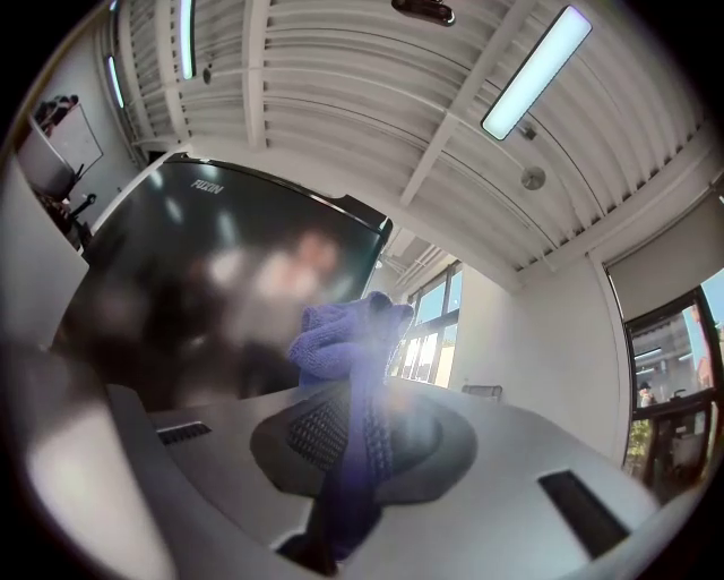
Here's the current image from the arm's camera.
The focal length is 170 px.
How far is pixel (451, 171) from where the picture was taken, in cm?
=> 139.0 centimetres.
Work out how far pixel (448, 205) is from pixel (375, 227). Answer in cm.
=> 202.7 centimetres.
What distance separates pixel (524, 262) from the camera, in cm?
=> 188.7 centimetres.
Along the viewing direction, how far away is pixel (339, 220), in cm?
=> 16.0 centimetres.
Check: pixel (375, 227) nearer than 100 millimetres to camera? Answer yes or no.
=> No.
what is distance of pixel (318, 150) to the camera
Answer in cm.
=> 157.1 centimetres.
